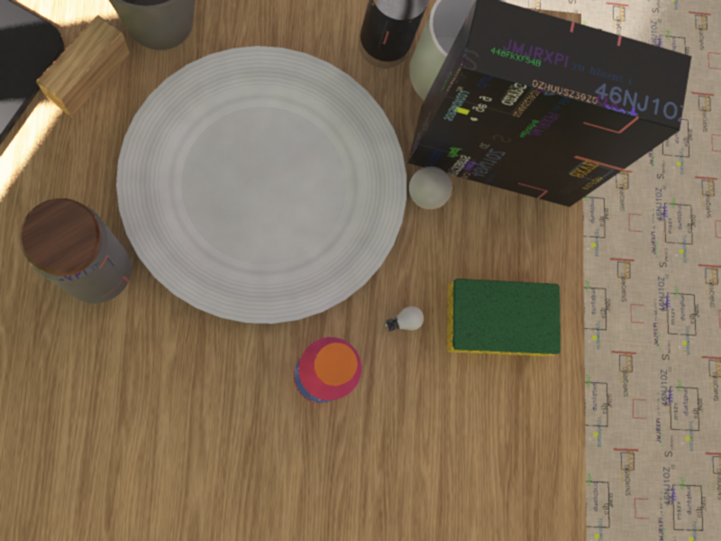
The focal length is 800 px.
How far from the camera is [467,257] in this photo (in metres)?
0.759

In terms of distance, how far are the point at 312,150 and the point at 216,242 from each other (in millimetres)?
126

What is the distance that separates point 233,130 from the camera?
0.749 m

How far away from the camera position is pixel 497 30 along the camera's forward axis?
0.571 metres

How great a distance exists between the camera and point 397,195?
74.6 centimetres

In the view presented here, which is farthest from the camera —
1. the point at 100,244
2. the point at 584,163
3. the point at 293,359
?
the point at 293,359

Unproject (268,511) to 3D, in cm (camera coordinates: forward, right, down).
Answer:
(69.3, -8.0, 21.0)

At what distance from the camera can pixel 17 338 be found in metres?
0.695

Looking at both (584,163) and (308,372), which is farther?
(584,163)

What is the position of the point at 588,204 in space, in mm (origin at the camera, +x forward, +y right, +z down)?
(1619, 462, -134)

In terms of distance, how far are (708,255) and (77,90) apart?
52.68 inches

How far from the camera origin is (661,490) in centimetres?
152.7

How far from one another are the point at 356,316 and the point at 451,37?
0.297m

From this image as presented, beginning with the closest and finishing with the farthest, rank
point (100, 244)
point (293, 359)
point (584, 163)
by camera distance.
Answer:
point (100, 244), point (584, 163), point (293, 359)

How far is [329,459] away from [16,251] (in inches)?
13.14

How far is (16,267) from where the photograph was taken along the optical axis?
2.316 feet

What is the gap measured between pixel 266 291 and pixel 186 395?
0.115m

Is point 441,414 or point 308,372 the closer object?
point 308,372

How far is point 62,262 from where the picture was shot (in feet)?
1.884

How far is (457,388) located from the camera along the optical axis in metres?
0.734

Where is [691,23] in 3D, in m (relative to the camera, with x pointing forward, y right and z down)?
(1.727, 0.717, -0.534)
